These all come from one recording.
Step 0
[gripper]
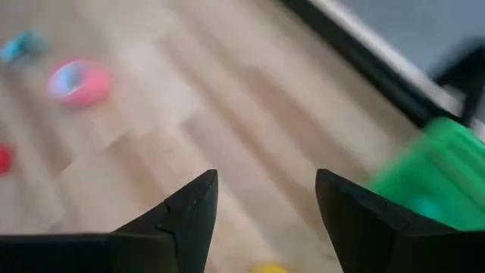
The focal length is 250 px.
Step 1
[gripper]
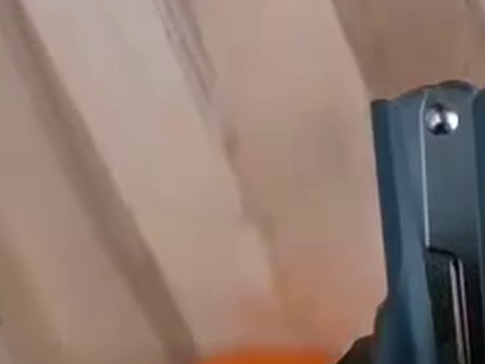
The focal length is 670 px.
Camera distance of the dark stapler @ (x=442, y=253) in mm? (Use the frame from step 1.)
Roughly 81 millimetres.

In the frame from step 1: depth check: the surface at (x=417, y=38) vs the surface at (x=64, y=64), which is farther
The surface at (x=64, y=64).

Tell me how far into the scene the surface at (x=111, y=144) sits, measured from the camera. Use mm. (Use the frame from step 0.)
Roughly 304 millimetres.

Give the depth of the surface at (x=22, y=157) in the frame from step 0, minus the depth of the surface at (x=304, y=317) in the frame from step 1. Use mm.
101 millimetres.

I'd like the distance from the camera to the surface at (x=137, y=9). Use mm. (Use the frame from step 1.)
Roughly 222 millimetres.

